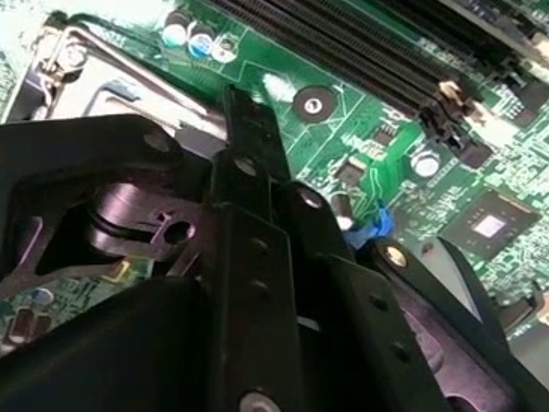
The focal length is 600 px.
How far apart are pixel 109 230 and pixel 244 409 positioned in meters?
0.055

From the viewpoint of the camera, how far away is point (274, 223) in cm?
12.0

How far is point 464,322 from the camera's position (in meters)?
0.116

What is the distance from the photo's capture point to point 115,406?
2.54 inches

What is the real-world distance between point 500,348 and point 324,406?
1.79 inches

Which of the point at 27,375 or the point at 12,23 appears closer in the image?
the point at 27,375

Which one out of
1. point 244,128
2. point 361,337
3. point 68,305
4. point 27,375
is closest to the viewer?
point 27,375

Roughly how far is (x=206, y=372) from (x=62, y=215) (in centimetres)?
4.6

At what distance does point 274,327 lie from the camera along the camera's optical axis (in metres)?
0.079

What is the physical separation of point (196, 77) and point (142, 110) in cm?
1.7

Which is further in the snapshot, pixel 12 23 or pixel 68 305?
pixel 68 305

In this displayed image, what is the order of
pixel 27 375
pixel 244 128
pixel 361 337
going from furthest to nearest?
pixel 244 128 > pixel 361 337 > pixel 27 375

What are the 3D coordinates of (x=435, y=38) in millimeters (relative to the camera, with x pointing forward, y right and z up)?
(152, 40, 42)

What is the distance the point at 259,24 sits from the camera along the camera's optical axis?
14.7 cm

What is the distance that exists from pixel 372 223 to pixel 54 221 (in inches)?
4.16

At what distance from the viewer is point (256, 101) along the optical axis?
0.516 ft

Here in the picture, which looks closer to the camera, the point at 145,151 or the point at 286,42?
the point at 145,151

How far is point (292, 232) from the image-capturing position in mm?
116

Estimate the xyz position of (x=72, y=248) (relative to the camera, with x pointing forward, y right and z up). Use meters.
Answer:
(0.106, -0.037, -0.008)

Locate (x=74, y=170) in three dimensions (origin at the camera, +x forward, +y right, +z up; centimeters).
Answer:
(9.1, -3.2, 0.6)

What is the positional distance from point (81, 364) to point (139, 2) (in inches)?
4.22

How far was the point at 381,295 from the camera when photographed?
0.100 m

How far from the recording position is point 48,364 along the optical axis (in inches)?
2.53
